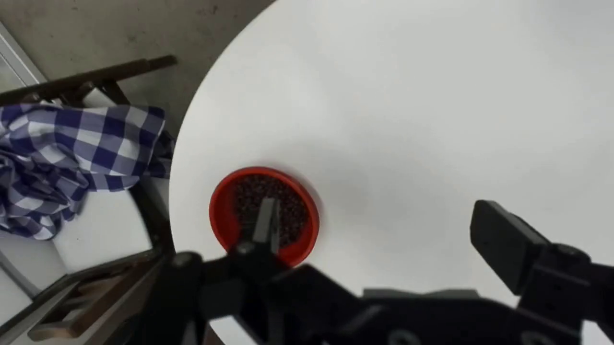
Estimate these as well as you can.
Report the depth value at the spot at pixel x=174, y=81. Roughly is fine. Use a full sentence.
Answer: The z-distance from the camera to the spot at pixel x=174, y=81 is 149 cm.
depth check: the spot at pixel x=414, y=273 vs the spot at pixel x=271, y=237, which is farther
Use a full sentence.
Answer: Of the spot at pixel x=414, y=273 and the spot at pixel x=271, y=237, the camera is farther from the spot at pixel x=414, y=273.
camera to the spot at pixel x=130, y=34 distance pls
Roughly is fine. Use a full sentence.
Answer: The z-distance from the camera to the spot at pixel x=130, y=34 is 146 cm.
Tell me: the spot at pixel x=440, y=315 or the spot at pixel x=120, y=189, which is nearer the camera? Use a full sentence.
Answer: Weighing the spot at pixel x=440, y=315 against the spot at pixel x=120, y=189 for camera distance, the nearer is the spot at pixel x=440, y=315.
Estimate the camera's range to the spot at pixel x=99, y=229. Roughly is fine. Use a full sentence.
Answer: From the viewpoint of this photo, the spot at pixel x=99, y=229 is 98 cm away.
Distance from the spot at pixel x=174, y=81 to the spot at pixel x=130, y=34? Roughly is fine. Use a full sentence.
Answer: The straight-line distance between the spot at pixel x=130, y=34 and the spot at pixel x=174, y=81 is 26 cm.
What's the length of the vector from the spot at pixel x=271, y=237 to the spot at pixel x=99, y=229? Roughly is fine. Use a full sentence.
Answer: A string stretched from the spot at pixel x=271, y=237 to the spot at pixel x=99, y=229 would measure 103 cm.
